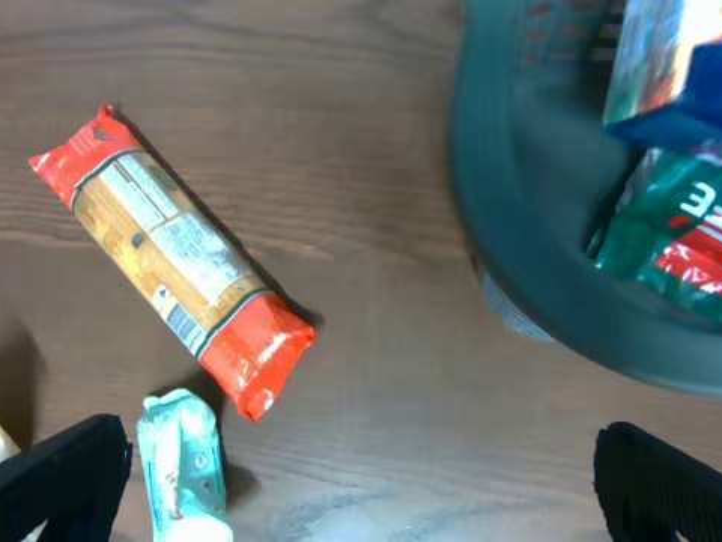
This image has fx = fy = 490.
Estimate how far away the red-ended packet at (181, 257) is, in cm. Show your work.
Actual span: about 8.1 cm
Opposite edges: (140, 292), (216, 228)
Span in pixels = sqrt((216 - 140)^2 + (292 - 228)^2) = 99 px
Distance from the camera = focal length * actual span / span in pixels = 490 * 8.1 / 99 = 40.1 cm
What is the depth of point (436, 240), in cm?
41.7
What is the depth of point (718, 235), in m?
0.318
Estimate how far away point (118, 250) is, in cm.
40.7
